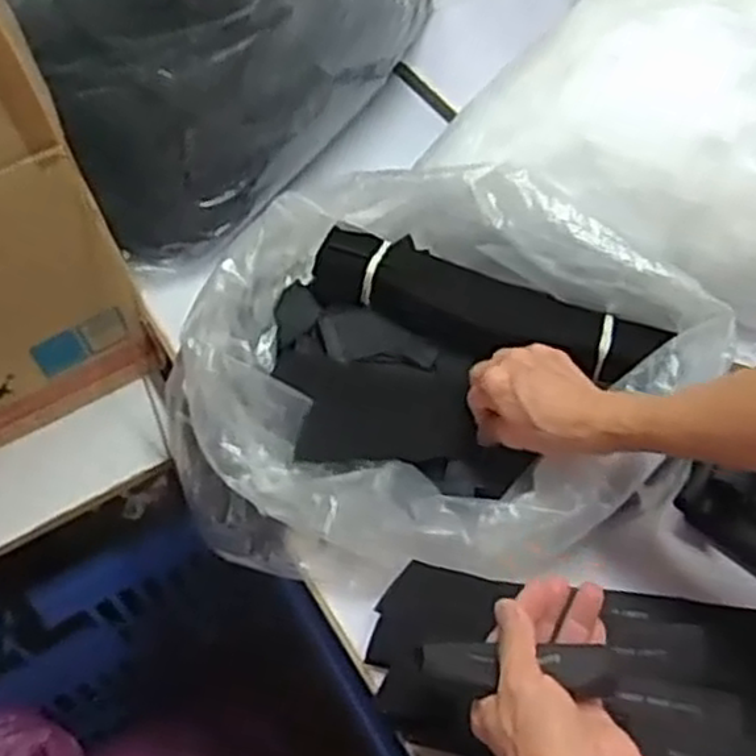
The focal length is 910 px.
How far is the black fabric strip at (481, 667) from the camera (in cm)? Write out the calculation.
Endpoints: (420, 668), (619, 671)
Real size ~ 10.6 cm
Size in the image = sqrt((619 - 420)**2 + (671 - 668)**2) = 199 px
Depth = focal length * real size / size in the image = 910 * 10.6 / 199 = 48.5 cm
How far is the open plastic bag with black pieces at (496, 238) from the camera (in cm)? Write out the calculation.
Endpoints: (172, 367), (730, 363)
Real size ~ 42.2 cm
Size in the image = sqrt((730 - 172)**2 + (367 - 363)**2) = 558 px
Depth = focal length * real size / size in the image = 910 * 42.2 / 558 = 68.8 cm
